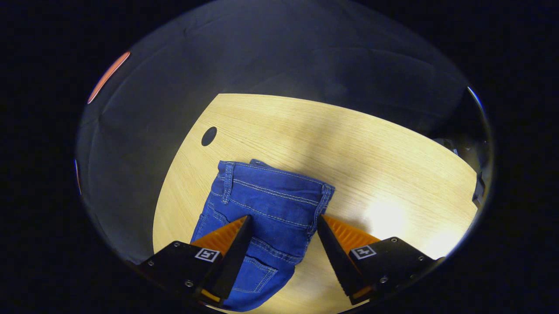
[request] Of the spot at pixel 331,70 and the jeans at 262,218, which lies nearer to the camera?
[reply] the jeans at 262,218
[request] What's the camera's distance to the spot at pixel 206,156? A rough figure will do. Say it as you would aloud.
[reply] twenty-six centimetres
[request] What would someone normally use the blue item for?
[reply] Wearing as clothing
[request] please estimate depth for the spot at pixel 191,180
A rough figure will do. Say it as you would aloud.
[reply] twenty-six centimetres
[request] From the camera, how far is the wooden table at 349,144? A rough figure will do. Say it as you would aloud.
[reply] fifteen centimetres
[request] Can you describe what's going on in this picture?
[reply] A pair of folded blue jeans lies on a light wooden table, seen through a wide fisheye lens. Two black gripper fingers with orange inner parts reach in from the bottom, on either side of the denim. The area beyond the table is dark.
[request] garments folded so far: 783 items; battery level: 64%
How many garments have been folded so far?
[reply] So far, 783 garments have been folded.
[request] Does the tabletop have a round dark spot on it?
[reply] Yes, there is a round dark spot toward the left side of the tabletop.
